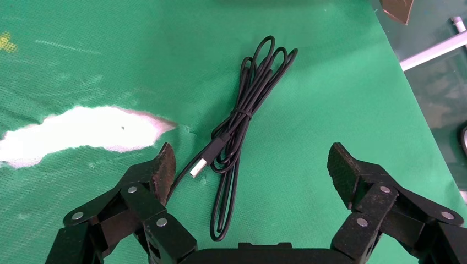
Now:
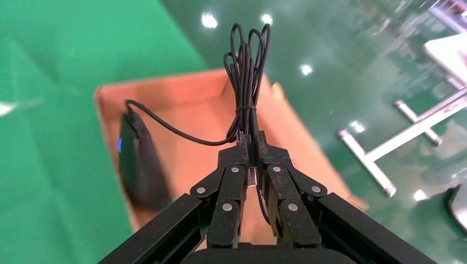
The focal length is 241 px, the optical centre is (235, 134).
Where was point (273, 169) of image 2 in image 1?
on the gripper
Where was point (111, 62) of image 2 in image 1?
out of view
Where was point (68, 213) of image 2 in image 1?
out of view
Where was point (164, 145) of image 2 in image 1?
out of view
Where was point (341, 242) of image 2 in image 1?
on the gripper
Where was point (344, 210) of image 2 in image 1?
on the gripper
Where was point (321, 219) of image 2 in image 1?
on the gripper
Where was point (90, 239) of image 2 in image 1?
out of view
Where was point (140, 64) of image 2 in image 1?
out of view
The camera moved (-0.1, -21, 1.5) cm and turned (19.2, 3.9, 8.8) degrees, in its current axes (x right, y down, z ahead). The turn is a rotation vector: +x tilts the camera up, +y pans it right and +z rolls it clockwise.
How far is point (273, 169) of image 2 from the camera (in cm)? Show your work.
Same point in image 1: it moves with the camera, so can't triangulate
Depth: about 11.5 cm
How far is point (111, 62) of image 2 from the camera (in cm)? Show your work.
Same point in image 1: out of view, so can't triangulate
Depth: about 37.7 cm
